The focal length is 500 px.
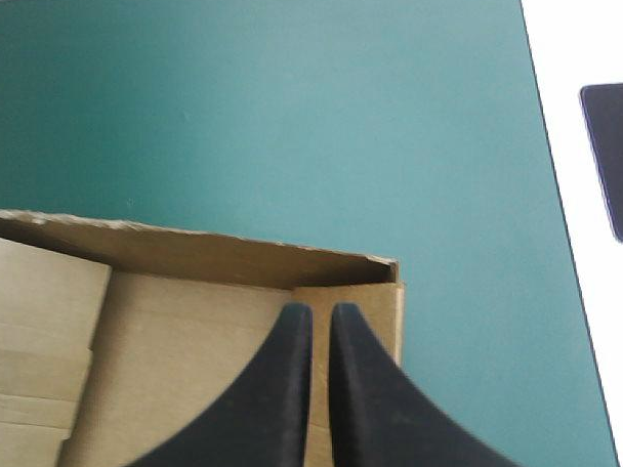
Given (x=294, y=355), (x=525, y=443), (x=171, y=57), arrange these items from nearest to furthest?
1. (x=294, y=355)
2. (x=525, y=443)
3. (x=171, y=57)

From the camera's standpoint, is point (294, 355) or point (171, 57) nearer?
point (294, 355)

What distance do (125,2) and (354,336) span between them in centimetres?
48.7

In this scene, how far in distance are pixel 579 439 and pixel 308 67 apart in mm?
360

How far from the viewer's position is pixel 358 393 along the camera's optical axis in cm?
8.2

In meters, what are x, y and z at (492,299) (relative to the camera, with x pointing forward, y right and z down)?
(0.391, 0.138, 0.050)

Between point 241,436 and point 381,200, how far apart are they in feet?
1.174

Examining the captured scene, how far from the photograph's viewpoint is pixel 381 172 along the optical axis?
1.385 feet

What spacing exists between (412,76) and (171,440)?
0.422 m

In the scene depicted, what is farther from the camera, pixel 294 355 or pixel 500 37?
pixel 500 37

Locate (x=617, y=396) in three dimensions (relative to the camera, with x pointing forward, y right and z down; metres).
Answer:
(0.380, 0.224, 0.119)

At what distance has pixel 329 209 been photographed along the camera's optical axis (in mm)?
418

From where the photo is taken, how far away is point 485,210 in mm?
408

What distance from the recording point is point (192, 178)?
1.420 ft

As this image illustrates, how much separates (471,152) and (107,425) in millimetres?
351

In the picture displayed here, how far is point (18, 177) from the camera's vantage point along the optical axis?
0.444 meters

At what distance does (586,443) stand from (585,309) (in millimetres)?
93

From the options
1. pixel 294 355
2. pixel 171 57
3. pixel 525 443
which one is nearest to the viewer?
pixel 294 355

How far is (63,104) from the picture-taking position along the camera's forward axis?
0.458m

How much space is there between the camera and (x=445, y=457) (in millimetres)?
65

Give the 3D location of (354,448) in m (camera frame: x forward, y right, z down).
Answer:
(0.074, 0.006, 0.030)

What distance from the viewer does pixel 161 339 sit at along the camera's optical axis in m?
0.389
